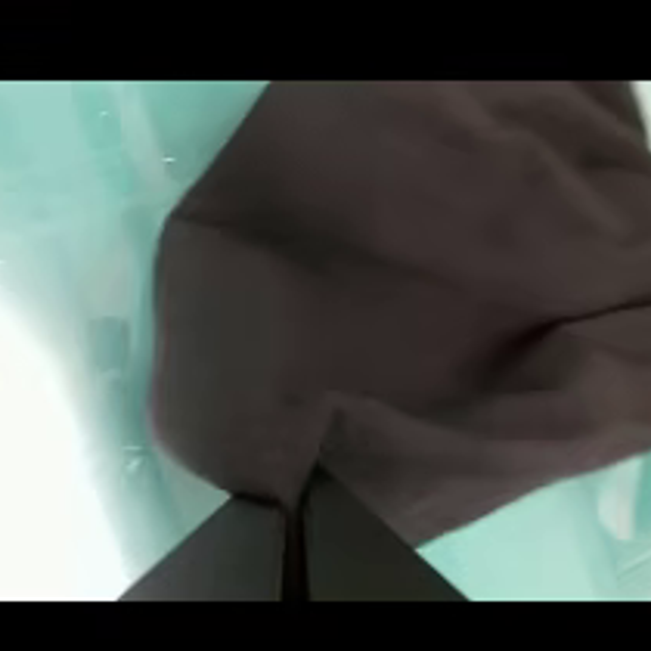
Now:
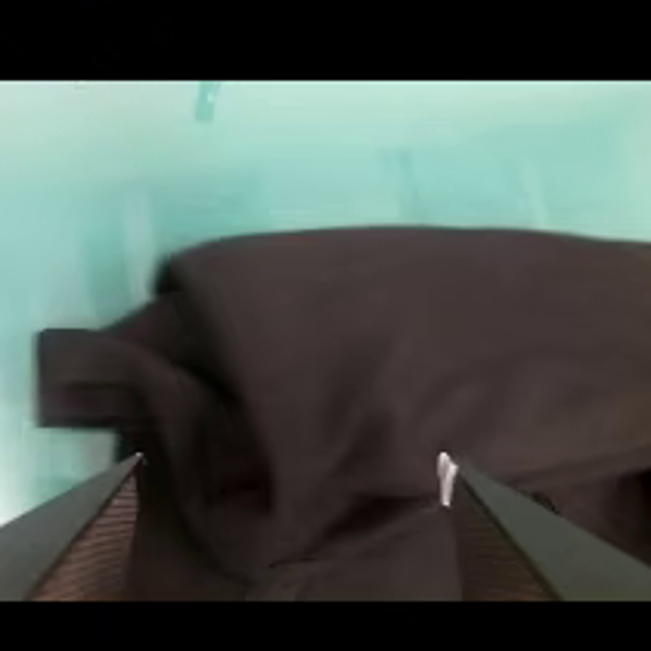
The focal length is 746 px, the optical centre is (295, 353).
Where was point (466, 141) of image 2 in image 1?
out of view
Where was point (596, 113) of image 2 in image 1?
out of view
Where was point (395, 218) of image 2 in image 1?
out of view
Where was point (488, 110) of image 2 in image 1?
out of view
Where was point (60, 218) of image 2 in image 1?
out of view
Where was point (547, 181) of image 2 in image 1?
out of view
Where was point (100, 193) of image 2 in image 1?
out of view
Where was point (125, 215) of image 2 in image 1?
out of view
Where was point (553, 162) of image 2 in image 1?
out of view
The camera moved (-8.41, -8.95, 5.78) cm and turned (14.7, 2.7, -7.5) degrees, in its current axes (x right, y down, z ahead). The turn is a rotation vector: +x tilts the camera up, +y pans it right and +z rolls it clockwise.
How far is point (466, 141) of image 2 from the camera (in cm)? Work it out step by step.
Same point in image 1: out of view, so can't triangulate
Estimated depth ≈ 39.8 cm
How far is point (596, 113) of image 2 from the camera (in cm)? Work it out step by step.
Same point in image 1: out of view, so can't triangulate
Estimated depth ≈ 42.7 cm
